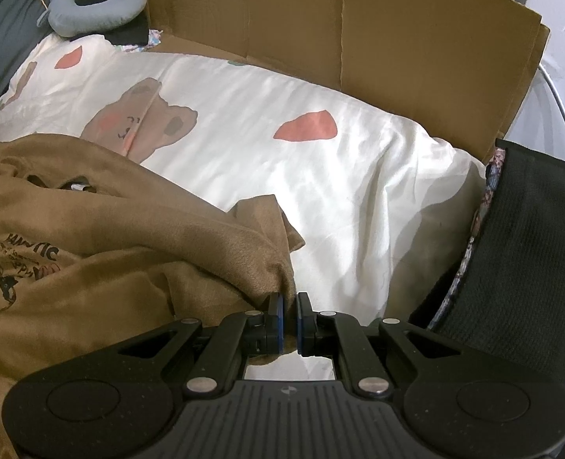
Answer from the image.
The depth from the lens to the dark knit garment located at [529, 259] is 11.3 centimetres.
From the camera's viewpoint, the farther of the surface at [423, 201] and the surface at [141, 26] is the surface at [141, 26].
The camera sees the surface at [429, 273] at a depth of 20.5 centimetres.
